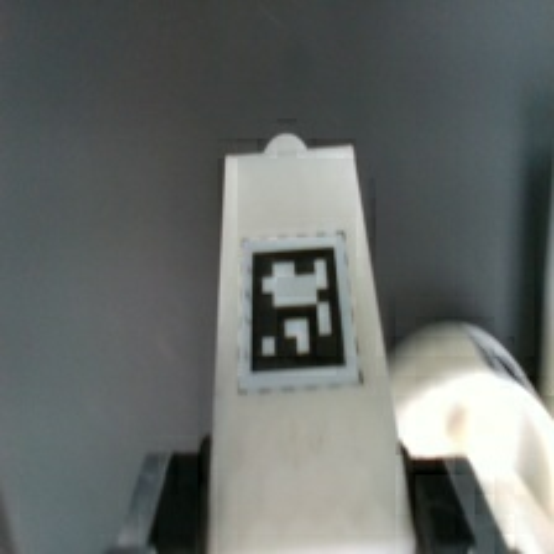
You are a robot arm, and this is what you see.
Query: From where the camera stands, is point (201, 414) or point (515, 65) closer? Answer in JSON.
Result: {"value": "point (515, 65)"}
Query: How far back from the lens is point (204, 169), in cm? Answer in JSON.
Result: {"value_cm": 19.9}
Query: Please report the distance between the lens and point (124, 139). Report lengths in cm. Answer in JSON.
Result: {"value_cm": 19.6}
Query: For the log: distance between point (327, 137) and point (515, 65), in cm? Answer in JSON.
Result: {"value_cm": 8.9}
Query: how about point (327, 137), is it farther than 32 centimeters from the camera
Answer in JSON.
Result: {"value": false}
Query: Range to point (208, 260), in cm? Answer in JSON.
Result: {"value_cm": 21.0}
